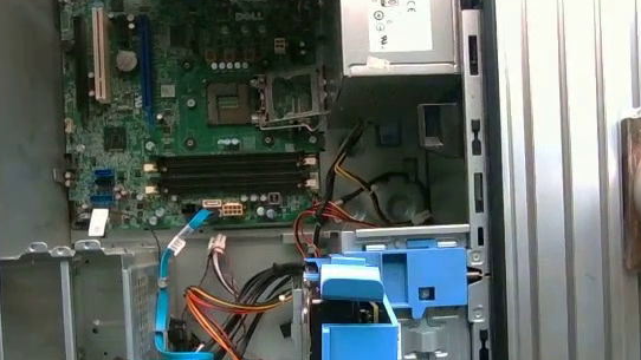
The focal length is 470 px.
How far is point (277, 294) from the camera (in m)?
0.444
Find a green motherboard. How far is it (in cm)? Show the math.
Pixel: (195, 103)
Opposite edges: (65, 105), (321, 95)
Size in pixels = √((321 - 65)² + (105 - 95)²) = 256 px
True size ≈ 24.6 cm
Distance from the camera = focal length × true size / size in pixels = 470 × 24.6 / 256 = 45.2 cm
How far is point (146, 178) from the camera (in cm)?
45.0
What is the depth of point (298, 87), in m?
0.448
